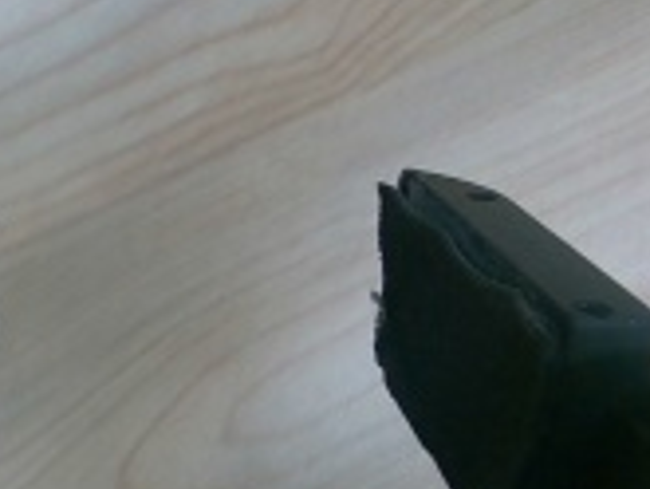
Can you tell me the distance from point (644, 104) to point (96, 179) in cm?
10.2

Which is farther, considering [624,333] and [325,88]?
[325,88]

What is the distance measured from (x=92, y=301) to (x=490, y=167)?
0.077 metres

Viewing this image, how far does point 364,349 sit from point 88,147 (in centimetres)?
6.3

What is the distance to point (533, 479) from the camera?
85mm

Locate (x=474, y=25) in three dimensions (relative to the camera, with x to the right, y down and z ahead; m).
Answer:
(0.026, -0.040, 0.168)

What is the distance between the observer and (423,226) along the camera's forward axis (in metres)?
0.105

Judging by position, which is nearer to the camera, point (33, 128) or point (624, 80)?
point (33, 128)

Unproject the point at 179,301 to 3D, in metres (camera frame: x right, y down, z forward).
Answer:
(-0.027, 0.010, 0.155)

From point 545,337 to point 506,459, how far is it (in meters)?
0.013

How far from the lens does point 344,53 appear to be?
162 millimetres

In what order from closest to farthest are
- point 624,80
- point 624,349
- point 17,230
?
point 624,349 → point 17,230 → point 624,80

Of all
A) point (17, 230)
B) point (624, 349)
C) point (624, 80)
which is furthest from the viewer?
point (624, 80)

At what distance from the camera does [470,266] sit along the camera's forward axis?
96 millimetres

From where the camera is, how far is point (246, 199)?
0.517 feet

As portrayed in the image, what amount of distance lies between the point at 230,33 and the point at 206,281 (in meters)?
0.046

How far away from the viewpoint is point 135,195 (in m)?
0.153

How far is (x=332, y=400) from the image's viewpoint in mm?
161

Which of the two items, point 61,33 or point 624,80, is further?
point 624,80

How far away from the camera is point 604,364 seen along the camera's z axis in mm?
82

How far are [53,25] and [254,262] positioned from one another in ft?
0.186

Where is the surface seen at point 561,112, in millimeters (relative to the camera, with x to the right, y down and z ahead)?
(42, -24, 171)

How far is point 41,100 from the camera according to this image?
0.149 metres
